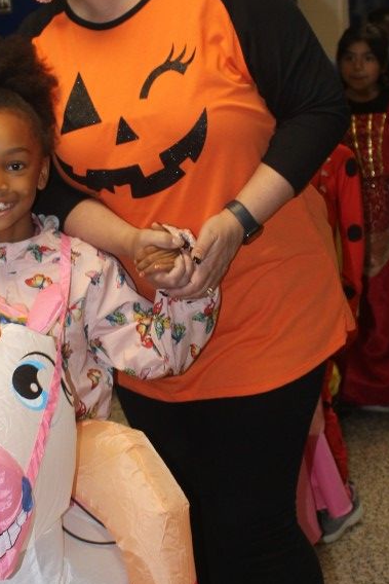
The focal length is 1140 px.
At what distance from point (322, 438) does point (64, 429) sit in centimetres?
140

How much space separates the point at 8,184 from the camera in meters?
1.57

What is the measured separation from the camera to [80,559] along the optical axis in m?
1.53

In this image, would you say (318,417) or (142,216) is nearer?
(142,216)

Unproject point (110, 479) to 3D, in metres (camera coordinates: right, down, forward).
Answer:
(-0.11, 0.25, 1.52)

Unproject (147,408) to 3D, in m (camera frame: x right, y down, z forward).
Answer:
(-0.08, 0.19, 1.81)

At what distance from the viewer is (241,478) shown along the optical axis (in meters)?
1.70

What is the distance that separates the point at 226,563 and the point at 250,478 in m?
0.20

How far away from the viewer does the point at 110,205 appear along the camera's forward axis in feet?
5.57

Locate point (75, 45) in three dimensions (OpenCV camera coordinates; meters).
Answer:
(-0.17, -0.36, 1.67)

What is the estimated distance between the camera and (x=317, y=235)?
69.5 inches

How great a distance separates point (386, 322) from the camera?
12.1 feet

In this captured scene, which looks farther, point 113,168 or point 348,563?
point 348,563

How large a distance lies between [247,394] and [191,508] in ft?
1.15

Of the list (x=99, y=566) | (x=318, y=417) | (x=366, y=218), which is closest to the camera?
(x=99, y=566)

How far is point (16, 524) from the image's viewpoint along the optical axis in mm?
1292

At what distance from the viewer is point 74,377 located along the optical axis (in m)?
1.61

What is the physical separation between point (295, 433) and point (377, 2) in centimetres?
672

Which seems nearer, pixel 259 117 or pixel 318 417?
pixel 259 117

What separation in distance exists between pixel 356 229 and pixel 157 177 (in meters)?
1.54

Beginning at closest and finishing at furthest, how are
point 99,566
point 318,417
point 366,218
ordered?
point 99,566 < point 318,417 < point 366,218

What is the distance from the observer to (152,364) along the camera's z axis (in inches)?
62.9
